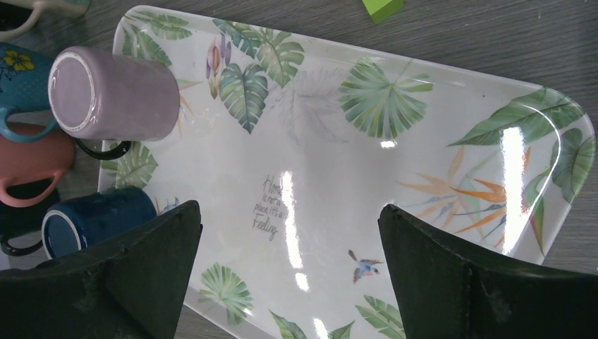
Is the teal mug at (25,66) to the right or left of the gripper in the image?
A. left
B. right

A.

How should the gripper move sideways to line up with the leaf-print tray at (328,130): to the left or to the right?
A. left
B. right

B.

In the picture, does the dark handle at (111,155) sit to the left or to the right of the jaws of the gripper?
A. right
B. left

B.

which way does the teal mug at (25,66) move in the image to get to the leaf-print tray at (328,130), up or down?
A. up
B. down

B.

If the gripper travels 0.3 m the way it's pointing, do its fingertips stop short of the point level with the leaf-print tray at (328,130)?
A. Yes
B. No

B.

Which direction in the image, down or up, should the dark handle at (111,155) be moved toward the teal mug at (25,66)?
A. up
B. down

A.

